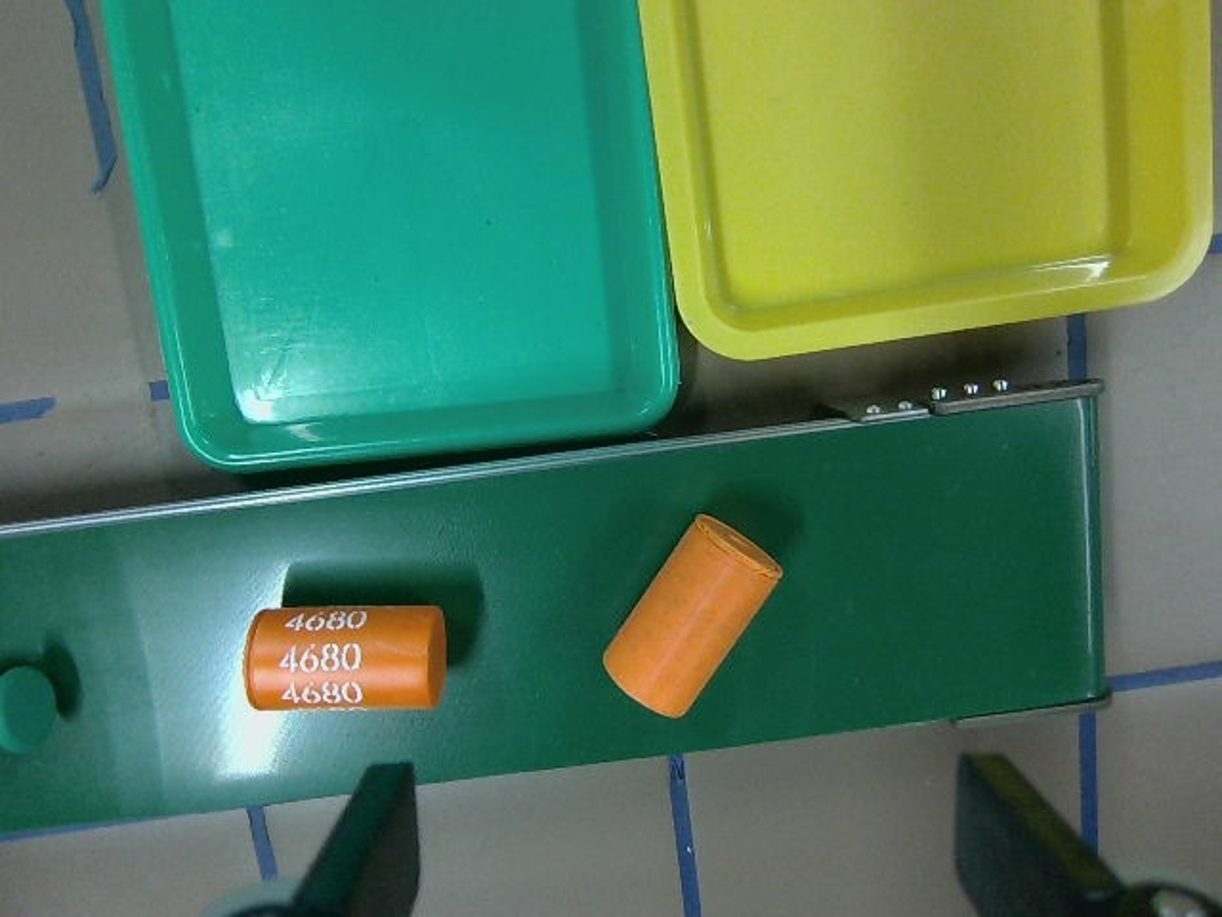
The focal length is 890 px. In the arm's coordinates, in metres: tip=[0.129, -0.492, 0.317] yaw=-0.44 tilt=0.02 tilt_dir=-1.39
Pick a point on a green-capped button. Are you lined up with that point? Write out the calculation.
Green-capped button: at (27, 696)
Spot straight below the gripper: (636, 515)
Error right in the picture: about -0.285 m
Error up in the picture: about -0.076 m
Picture right, in the arm's axes = (cos(yaw), sin(yaw)) = (cos(-0.44), sin(-0.44)) = (0.905, -0.426)
Picture up, in the arm's axes = (-sin(yaw), cos(yaw)) = (0.426, 0.905)
Move = error right * picture right + error up * picture up = -0.285 * (0.905, -0.426) + (-0.076) * (0.426, 0.905) = (-0.290, 0.053) m
Target = tip + move = (0.129, -0.492) + (-0.290, 0.053) = (-0.161, -0.439) m
Distance to move = sqrt((-0.290)^2 + 0.053^2) = 0.295 m
Lined up (within 0.02 m)? 0.295 >= 0.02, so no
